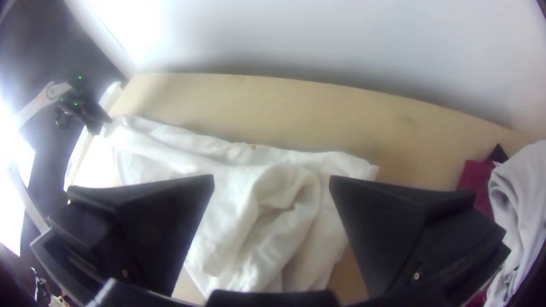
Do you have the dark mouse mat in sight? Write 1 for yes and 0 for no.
0

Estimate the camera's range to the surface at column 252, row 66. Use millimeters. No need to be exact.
518

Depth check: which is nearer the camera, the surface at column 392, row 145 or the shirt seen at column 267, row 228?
shirt seen at column 267, row 228

